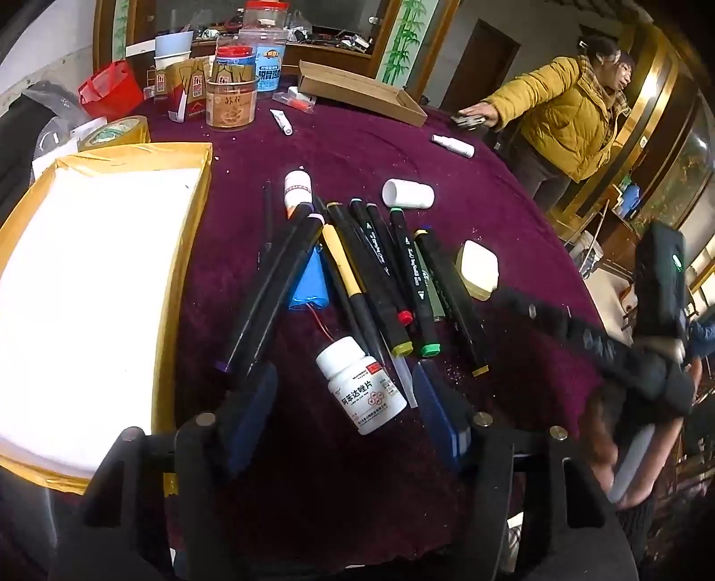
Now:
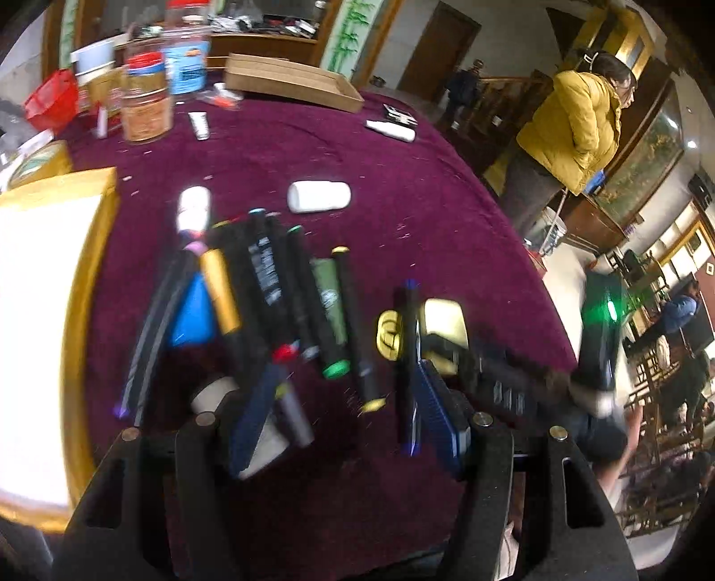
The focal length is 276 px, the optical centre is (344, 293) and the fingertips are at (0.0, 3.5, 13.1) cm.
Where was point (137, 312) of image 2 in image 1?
[241, 276]
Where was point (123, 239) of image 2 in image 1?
[218, 212]
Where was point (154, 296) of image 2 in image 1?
[277, 255]
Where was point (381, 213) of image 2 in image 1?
[458, 216]
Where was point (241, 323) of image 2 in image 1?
[363, 288]
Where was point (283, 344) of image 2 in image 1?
[404, 309]
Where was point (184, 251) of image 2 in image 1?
[311, 218]
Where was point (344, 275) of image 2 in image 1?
[442, 261]
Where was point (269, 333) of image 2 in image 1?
[392, 298]
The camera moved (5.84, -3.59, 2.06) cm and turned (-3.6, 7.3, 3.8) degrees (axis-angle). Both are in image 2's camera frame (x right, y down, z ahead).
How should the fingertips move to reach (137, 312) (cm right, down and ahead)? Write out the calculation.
Match in image 1: (241, 276)
Lens distortion: too large to triangulate
Depth: about 17.6 cm
Right of the camera: about -16.6 cm
Down from the camera: about 1.5 cm
Offset = (right, down, depth) - fingertips = (-16.6, 1.5, 17.6) - (0.0, 3.5, 13.1) = (-16.6, -2.0, 4.5) cm
Between the fingers? no
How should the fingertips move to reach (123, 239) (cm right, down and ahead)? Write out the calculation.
Match in image 1: (218, 212)
Lens distortion: too large to triangulate
Depth: about 20.3 cm
Right of the camera: about -21.7 cm
Down from the camera: about -5.3 cm
Offset = (right, down, depth) - fingertips = (-21.7, -5.3, 20.3) - (0.0, 3.5, 13.1) = (-21.7, -8.8, 7.2) cm
Between the fingers? no
